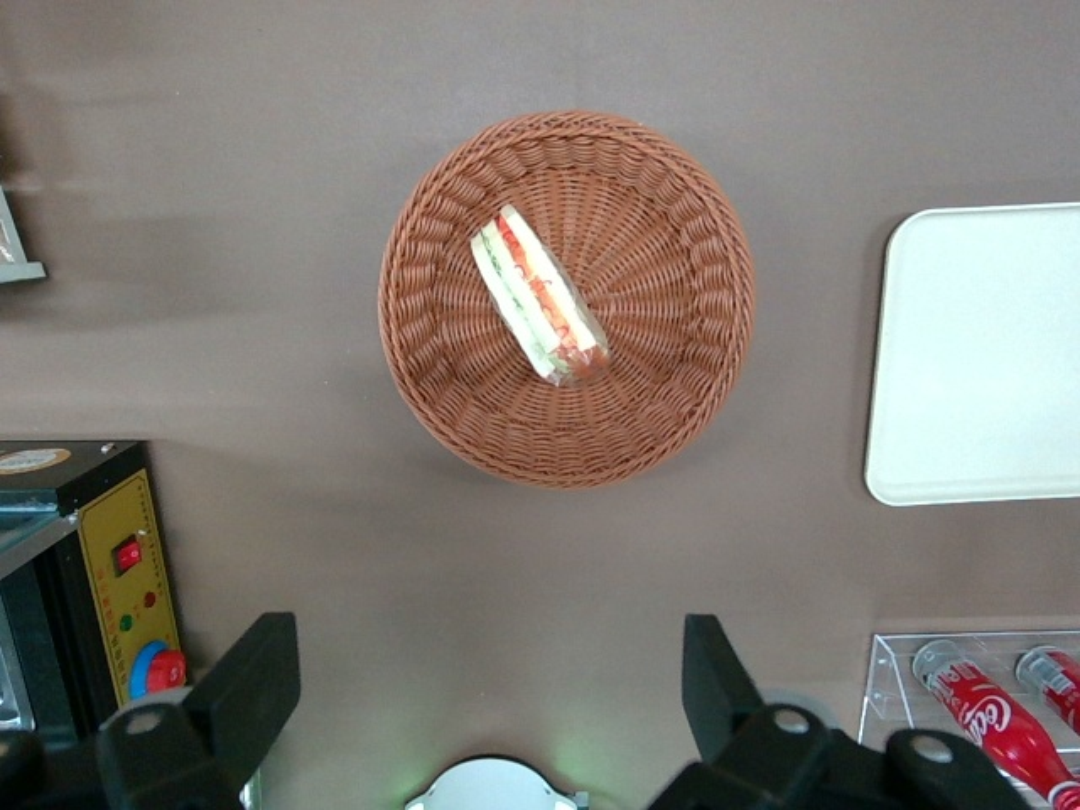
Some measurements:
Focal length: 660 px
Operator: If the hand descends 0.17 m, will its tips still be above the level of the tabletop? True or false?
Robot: True.
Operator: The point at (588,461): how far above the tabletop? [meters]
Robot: 0.041
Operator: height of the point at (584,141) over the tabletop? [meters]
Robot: 0.048
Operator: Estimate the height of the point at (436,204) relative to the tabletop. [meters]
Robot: 0.047
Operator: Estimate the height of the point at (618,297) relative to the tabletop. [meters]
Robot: 0.016
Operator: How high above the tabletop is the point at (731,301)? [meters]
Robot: 0.051
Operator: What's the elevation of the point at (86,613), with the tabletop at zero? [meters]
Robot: 0.118
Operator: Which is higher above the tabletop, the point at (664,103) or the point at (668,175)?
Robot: point at (668,175)
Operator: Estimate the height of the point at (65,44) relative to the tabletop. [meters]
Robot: 0.000
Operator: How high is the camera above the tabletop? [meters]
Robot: 0.568
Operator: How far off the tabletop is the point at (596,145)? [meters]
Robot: 0.045
